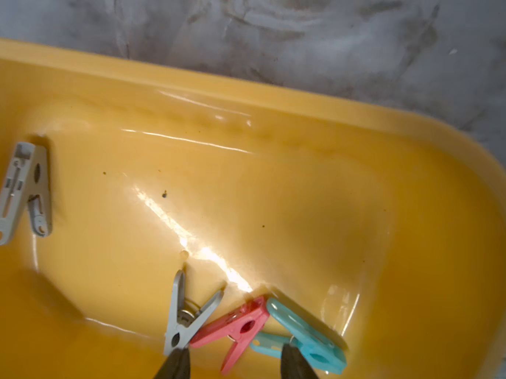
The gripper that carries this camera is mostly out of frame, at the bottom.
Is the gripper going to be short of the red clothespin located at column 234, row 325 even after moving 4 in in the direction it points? No.
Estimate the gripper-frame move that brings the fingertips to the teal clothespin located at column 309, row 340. Right 1.6 in, down 1.4 in, forward 1.4 in.
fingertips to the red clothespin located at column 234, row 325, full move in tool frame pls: Left 0.1 in, down 1.2 in, forward 1.7 in.
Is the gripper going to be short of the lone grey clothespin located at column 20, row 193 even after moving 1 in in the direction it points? Yes.
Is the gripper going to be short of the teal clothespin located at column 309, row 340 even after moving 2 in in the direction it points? No.
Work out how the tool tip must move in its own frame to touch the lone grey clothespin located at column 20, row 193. Left 4.8 in, up 1.5 in, forward 2.6 in.
